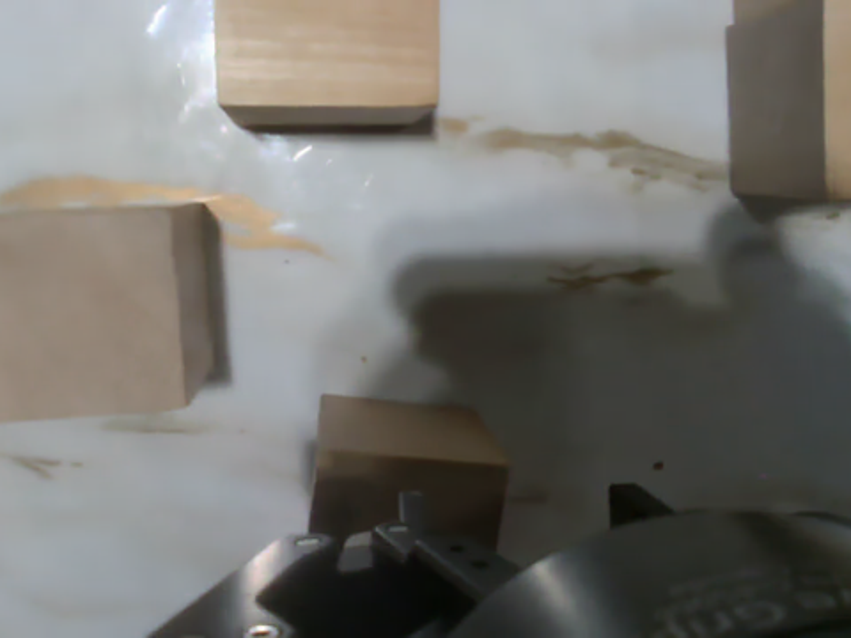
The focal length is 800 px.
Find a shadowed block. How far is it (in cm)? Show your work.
Pixel: (398, 449)
Edge pixels: (317, 465), (505, 481)
Size in the image = √((505 − 317)² + (481 − 465)²) = 189 px
True size ≈ 5.6 cm
Depth = focal length × true size / size in the image = 800 × 5.6 / 189 = 23.7 cm
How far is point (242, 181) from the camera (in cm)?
27.7
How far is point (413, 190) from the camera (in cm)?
28.3
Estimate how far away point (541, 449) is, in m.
0.303
